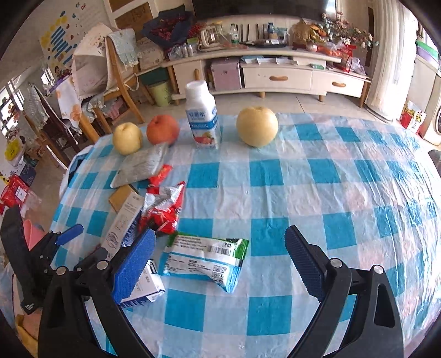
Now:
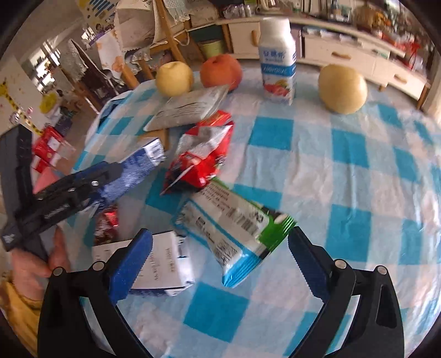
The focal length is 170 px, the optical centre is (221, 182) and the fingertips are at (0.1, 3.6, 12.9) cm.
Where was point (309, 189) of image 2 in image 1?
[232, 212]
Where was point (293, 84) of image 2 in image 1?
[216, 133]
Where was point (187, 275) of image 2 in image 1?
[159, 284]
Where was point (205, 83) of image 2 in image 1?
[151, 141]
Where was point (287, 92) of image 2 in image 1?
[212, 140]
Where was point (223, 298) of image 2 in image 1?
[188, 297]
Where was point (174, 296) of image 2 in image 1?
[154, 301]
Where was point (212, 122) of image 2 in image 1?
[159, 176]
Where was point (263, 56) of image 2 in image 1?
[189, 116]
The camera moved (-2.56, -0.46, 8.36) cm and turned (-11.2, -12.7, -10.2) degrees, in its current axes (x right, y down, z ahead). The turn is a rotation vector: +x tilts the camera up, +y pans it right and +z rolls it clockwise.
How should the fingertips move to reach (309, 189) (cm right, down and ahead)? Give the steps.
Same point in image 1: (232, 212)
Lens distortion: too large to triangulate
Depth ≈ 16.6 cm
Right of the camera ≈ 9.4 cm
Down from the camera ≈ 0.8 cm
From the fingertips = (right, down, depth) − fingertips = (9.4, 0.8, 16.6) − (0.1, 3.6, 12.9) = (9.3, -2.8, 3.7) cm
Would closing now pinch that exact spot? no
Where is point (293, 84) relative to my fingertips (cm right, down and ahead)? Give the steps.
Same point in image 1: (216, 133)
Lens distortion: too large to triangulate
Depth ≈ 20.3 cm
Right of the camera ≈ 10.5 cm
Down from the camera ≈ -14.4 cm
From the fingertips = (right, down, depth) − fingertips = (10.5, -14.4, 20.3) − (0.1, 3.6, 12.9) = (10.4, -18.0, 7.4) cm
Would closing now pinch that exact spot? no
